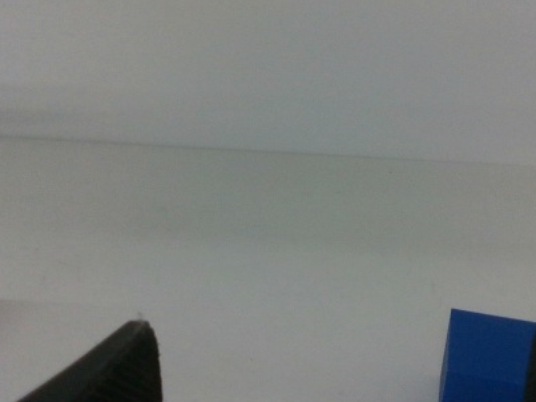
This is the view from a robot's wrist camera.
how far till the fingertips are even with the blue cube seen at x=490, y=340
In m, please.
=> Around 0.159 metres.
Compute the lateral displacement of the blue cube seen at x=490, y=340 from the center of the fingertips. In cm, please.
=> 8.3 centimetres to the right.
